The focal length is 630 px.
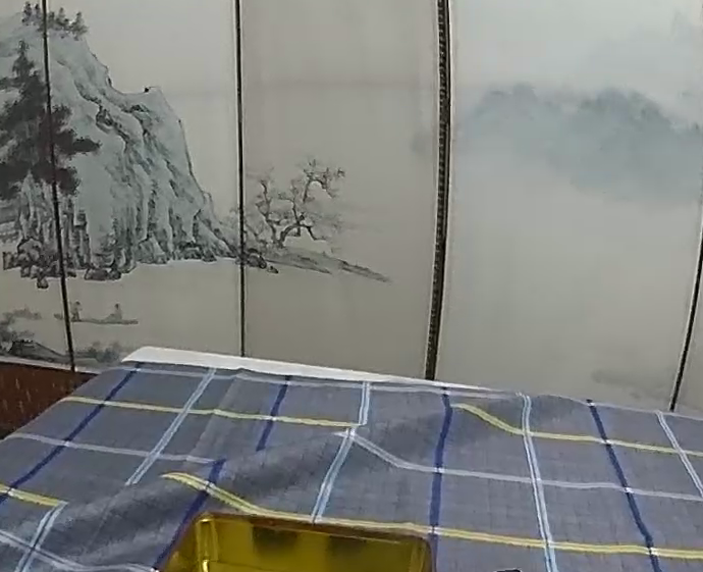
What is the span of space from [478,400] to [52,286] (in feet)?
4.01

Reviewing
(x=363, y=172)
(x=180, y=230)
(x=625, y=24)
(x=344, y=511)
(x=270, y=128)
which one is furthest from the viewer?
(x=180, y=230)

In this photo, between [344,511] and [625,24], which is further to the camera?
[625,24]

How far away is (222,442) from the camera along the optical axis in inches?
24.86

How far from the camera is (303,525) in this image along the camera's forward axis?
16.70 inches

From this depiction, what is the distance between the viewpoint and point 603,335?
1.10 metres

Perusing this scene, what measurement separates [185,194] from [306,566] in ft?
3.64

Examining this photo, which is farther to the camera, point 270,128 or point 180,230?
point 180,230

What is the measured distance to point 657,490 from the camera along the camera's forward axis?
586 millimetres

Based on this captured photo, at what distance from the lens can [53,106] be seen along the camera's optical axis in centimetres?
138.5

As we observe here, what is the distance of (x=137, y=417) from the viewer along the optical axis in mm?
670

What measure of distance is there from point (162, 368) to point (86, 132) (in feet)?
2.77

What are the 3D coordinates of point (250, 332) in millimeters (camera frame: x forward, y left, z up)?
(1435, 234, -108)

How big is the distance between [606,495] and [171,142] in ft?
3.83

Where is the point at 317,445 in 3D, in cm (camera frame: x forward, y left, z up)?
(57.1, 3.0, -14.7)

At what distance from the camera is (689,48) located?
944 mm

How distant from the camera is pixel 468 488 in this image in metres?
0.58

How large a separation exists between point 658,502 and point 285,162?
0.97 m

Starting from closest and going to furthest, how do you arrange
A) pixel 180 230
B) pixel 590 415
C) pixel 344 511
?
pixel 344 511, pixel 590 415, pixel 180 230

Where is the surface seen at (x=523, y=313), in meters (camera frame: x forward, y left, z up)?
(1.116, -0.315, -0.042)

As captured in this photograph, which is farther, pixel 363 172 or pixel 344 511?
pixel 363 172

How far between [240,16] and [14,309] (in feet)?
3.27

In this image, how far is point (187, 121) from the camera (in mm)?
1357
